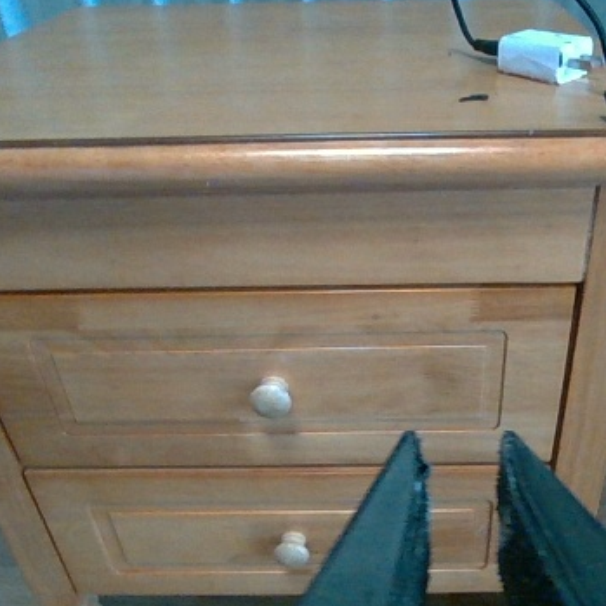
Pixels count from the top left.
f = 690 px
Operator: Which vertical edge of the picture, right or left, is furthest from the drawer @ (98, 379)?
Robot: Right.
Operator: If a label said the drawer @ (98, 379) is longer than the white plug block @ (537, 54), would the label be inaccurate?
Robot: No.
Operator: Would a photo of the white plug block @ (537, 54) taken from the same distance as one of the drawer @ (98, 379) show it smaller?
Robot: Yes.
